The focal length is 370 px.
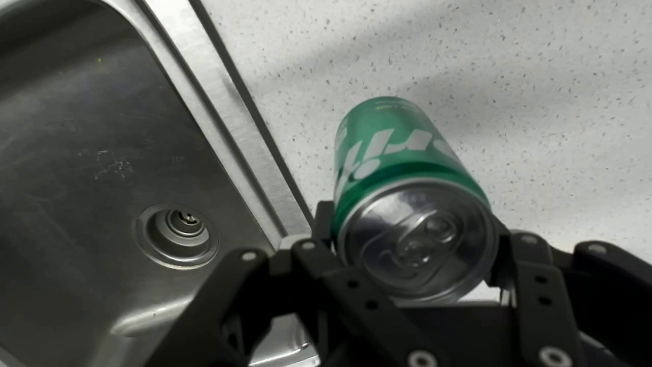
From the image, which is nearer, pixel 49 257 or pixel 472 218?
pixel 472 218

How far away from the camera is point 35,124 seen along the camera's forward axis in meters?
0.42

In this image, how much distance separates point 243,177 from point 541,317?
26.8cm

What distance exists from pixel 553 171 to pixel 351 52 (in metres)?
0.20

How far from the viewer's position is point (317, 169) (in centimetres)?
31.6

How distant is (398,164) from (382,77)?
6.26 inches

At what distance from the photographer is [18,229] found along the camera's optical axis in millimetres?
487

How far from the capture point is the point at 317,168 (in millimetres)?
315

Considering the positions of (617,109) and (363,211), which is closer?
(363,211)

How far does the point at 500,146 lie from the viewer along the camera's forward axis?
1.010ft

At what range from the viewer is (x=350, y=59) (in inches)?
10.59

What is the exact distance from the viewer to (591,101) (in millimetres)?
289

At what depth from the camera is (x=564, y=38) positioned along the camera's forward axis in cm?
26.5

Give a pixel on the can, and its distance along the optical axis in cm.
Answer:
[397,148], 14.6 cm

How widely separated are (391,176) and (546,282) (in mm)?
57

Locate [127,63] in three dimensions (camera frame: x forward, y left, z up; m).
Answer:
(0.391, 0.213, 0.121)

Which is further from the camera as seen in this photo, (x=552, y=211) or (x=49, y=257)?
(x=49, y=257)

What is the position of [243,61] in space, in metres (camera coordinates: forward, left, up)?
(0.269, 0.062, 0.085)
